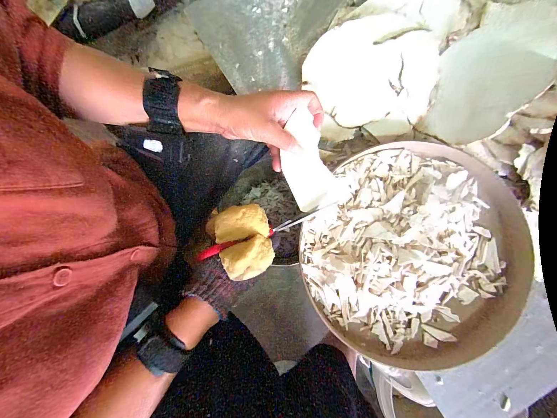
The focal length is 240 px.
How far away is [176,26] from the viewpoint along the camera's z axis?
0.809 m

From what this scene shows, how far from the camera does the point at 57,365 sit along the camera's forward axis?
0.540 ft

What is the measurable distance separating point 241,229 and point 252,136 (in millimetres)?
107

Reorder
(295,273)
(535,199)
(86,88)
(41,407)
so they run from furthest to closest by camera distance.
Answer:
(295,273), (535,199), (86,88), (41,407)

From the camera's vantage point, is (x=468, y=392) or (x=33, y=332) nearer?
(x=33, y=332)

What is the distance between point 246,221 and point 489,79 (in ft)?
1.136

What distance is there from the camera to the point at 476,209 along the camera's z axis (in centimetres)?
35.6

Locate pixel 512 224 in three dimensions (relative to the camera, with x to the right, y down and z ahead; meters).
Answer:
(0.326, 0.022, 0.340)

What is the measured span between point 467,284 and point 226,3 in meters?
0.603

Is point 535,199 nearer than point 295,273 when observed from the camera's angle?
Yes

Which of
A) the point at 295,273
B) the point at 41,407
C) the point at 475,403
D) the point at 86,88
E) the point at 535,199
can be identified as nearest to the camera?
the point at 41,407

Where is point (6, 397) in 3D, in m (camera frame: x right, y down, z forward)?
(-0.157, 0.109, 0.141)

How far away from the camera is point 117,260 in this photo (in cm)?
23.7

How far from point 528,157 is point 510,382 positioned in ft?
1.037

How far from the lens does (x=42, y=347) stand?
16.4 cm

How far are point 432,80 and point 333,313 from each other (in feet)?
1.182

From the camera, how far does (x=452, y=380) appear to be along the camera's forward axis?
35.5 cm

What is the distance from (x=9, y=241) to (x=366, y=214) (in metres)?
0.365

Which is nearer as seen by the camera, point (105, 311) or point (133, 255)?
point (105, 311)

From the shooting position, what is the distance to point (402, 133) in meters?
0.370

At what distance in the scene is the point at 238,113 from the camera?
0.270m

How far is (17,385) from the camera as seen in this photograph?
0.480 ft

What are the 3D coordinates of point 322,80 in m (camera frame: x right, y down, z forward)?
(0.066, -0.195, 0.371)
